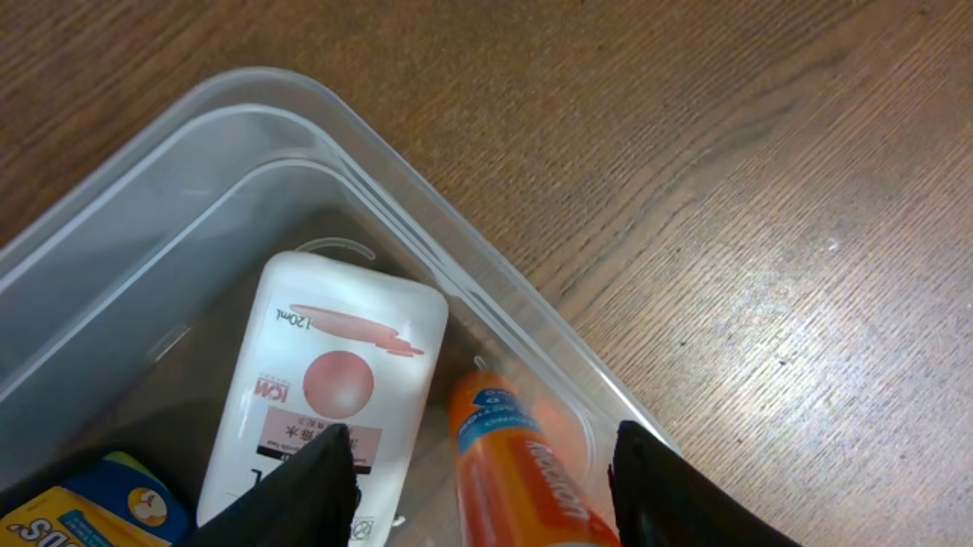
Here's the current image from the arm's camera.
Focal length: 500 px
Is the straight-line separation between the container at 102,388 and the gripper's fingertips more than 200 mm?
no
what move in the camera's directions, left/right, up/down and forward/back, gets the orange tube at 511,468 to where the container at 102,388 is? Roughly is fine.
left by 136 mm, then up by 4 mm, then forward by 58 mm
